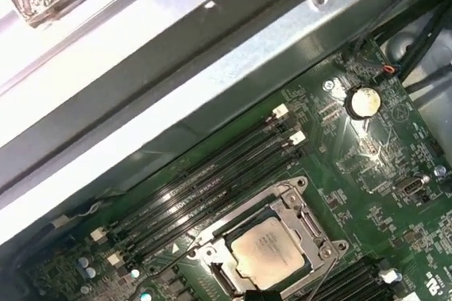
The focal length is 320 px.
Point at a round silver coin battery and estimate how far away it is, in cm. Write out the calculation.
Position in the image: (362, 102)
Opposite edges: (345, 105), (381, 100)
Size in pixels = sqrt((381 - 345)^2 + (105 - 100)^2) = 36 px
Actual size ≈ 2.4 cm
Depth = focal length * actual size / size in pixels = 320 * 2.4 / 36 = 21.3 cm
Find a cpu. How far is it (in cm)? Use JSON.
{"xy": [266, 256], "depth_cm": 22.5}
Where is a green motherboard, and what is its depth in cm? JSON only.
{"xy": [387, 160], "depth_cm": 22.7}
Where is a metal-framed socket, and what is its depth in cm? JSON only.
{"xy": [299, 213], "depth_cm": 22.6}
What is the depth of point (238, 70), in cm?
7.4
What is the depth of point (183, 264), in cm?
23.5
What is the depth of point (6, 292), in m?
0.185
